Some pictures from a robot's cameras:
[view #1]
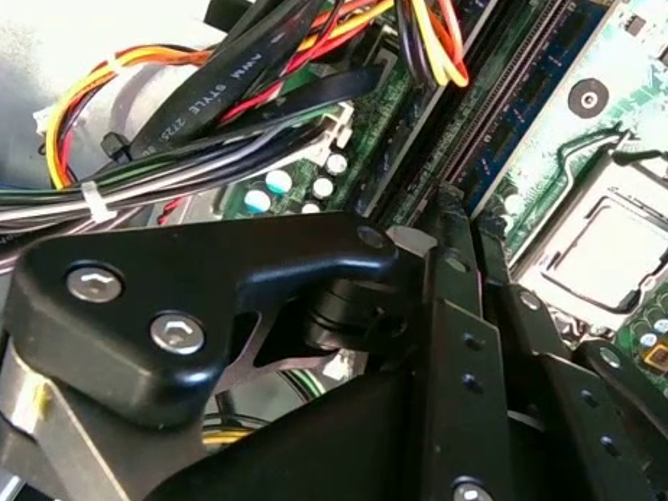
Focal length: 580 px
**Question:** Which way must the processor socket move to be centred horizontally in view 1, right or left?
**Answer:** left

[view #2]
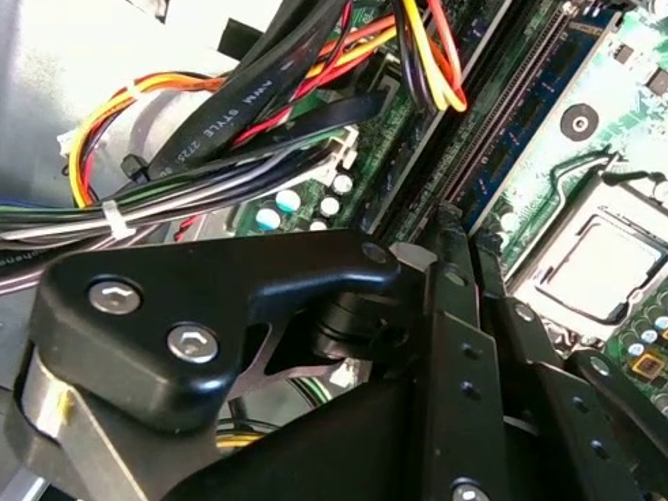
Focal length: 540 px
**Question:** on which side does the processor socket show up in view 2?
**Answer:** right

